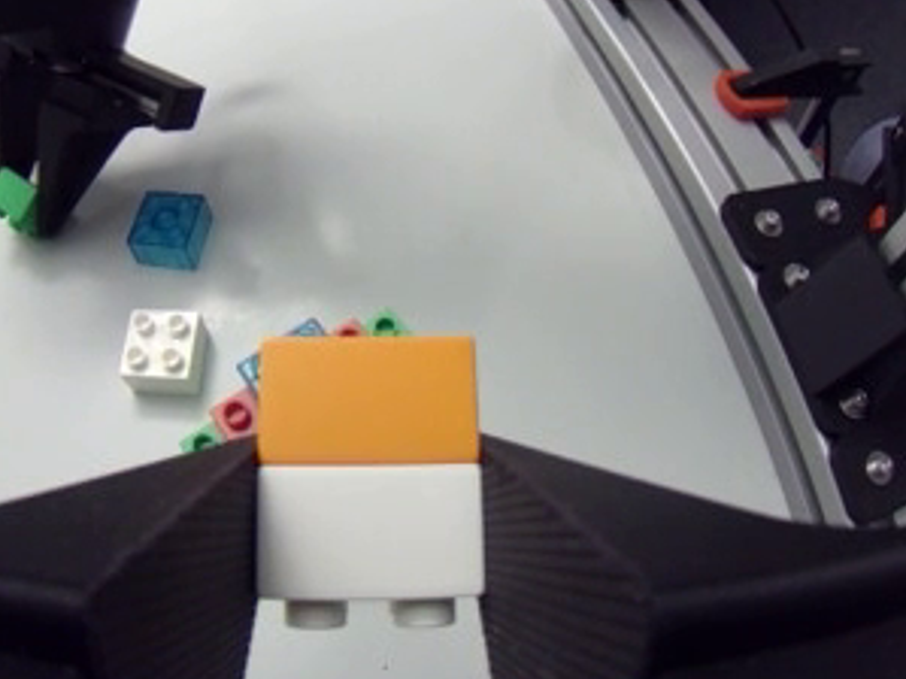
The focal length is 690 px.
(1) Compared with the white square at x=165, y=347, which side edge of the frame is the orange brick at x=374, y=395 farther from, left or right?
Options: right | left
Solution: left
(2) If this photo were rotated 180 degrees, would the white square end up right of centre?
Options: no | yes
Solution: yes
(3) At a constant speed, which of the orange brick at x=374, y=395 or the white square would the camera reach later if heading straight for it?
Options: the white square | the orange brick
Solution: the white square
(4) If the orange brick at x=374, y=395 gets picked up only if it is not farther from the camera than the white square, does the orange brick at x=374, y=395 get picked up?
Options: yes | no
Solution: yes
